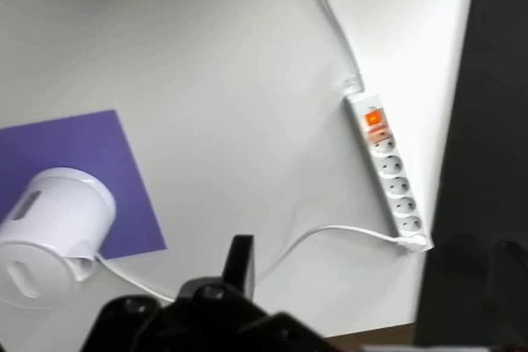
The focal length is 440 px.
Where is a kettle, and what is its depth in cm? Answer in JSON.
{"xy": [56, 221], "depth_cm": 58.0}
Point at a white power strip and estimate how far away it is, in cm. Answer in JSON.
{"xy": [393, 182], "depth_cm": 73.5}
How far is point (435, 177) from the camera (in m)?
0.775
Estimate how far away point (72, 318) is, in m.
0.836
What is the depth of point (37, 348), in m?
0.864
